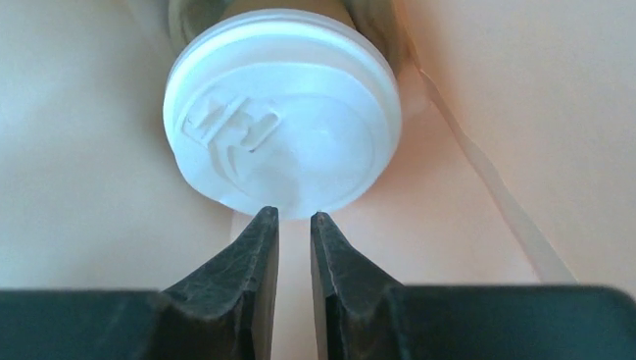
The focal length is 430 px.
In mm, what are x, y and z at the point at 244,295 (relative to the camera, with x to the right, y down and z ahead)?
(-13, 21, 76)

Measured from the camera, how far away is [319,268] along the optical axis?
0.096 metres

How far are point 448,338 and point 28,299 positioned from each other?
0.109 ft

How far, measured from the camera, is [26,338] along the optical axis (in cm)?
3.1

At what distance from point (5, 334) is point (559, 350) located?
0.138ft

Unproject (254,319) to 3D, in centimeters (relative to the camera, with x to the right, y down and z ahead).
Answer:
(-1.2, 2.7, 8.2)

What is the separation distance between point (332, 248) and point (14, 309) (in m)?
0.077

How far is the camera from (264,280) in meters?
0.100

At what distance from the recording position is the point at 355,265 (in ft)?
0.309

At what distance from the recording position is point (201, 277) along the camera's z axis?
0.086 m

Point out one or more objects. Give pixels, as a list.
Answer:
- white lid (283, 135)

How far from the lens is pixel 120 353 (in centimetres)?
3.1

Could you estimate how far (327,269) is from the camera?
92 millimetres

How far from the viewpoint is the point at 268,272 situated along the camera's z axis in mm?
111
